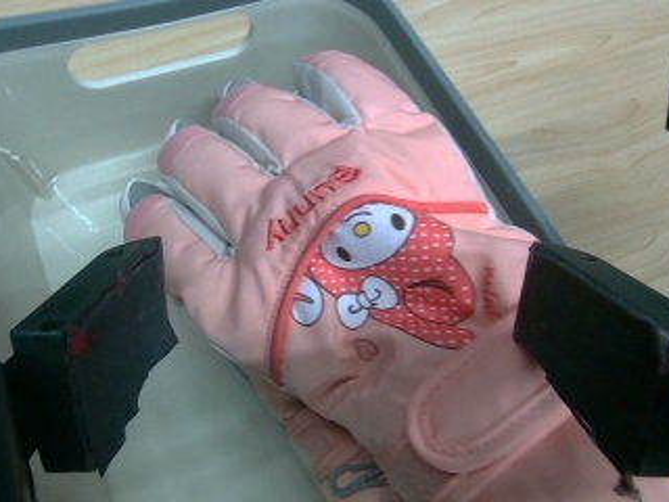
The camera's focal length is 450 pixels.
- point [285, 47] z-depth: 0.226 metres
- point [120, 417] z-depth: 0.075 metres
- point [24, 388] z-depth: 0.062 metres
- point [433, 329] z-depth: 0.096 metres
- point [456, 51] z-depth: 0.330 metres
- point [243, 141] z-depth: 0.145 metres
